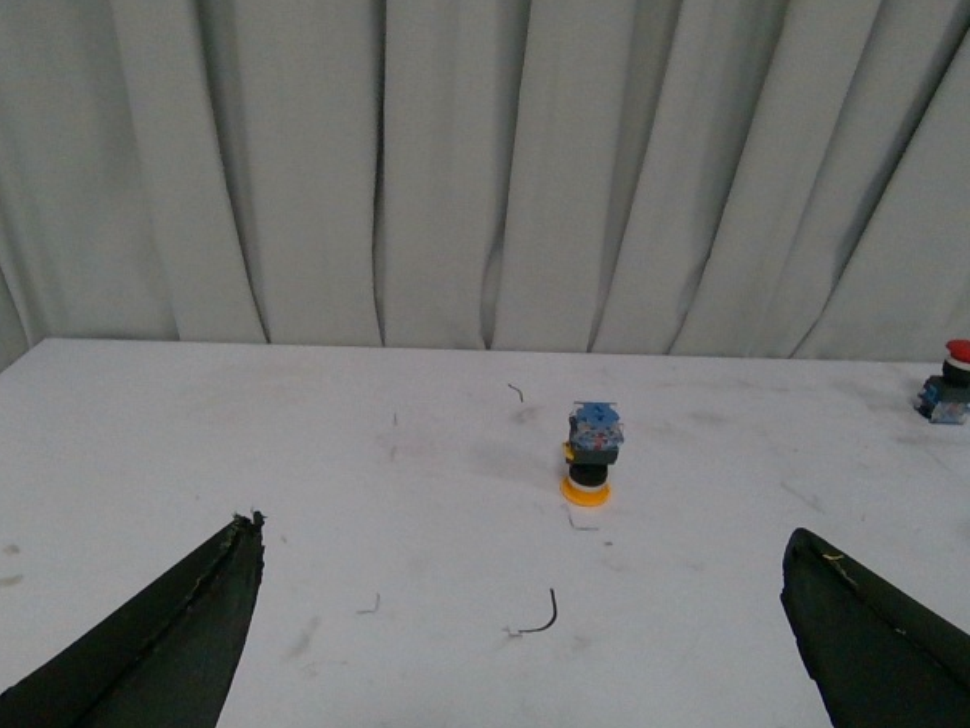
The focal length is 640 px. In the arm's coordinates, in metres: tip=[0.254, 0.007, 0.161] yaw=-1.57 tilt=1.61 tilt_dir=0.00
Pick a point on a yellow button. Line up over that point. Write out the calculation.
Yellow button: pixel (590, 457)
Going straight down, the gripper lands: below the image
Error right in the image: about 0.098 m
Error up in the image: about 0.312 m
Image right, in the arm's axes = (cos(yaw), sin(yaw)) = (cos(-1.57), sin(-1.57)) = (0.001, -1.000)
Image up, in the arm's axes = (-sin(yaw), cos(yaw)) = (1.000, 0.001)
Move = error right * image right + error up * image up = 0.098 * (0.001, -1.000) + 0.312 * (1.000, 0.001) = (0.312, -0.098) m
Goal = tip + move = (0.254, 0.007) + (0.312, -0.098) = (0.566, -0.091) m
Length of the move = sqrt(0.312^2 + (-0.098)^2) = 0.327 m
Lined up before the move (within 0.02 m)? 0.327 >= 0.02, so no
